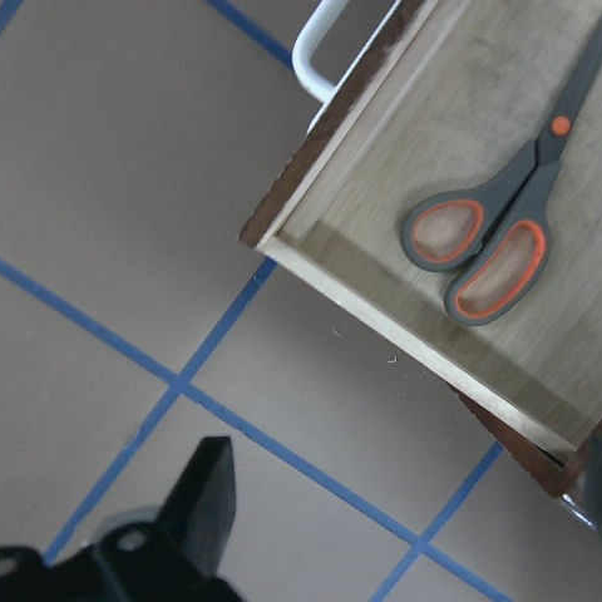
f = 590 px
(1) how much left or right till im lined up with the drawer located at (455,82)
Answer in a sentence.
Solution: The left-right offset of the drawer with respect to the end effector is 3.2 cm right.
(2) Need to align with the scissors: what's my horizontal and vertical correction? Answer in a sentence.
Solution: The horizontal and vertical correction to target the scissors is 5.2 cm right and 4.6 cm up.
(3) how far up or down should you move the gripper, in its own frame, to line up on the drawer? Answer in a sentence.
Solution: In gripper coordinates, the vertical delta from the gripper's pointing axis to the drawer is 12.1 cm up.
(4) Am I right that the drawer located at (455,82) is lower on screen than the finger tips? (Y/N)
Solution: N.
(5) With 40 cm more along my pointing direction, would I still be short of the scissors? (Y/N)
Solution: N
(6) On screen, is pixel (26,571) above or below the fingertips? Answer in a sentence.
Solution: Pixel (26,571) appears below the fingertips in the picture.
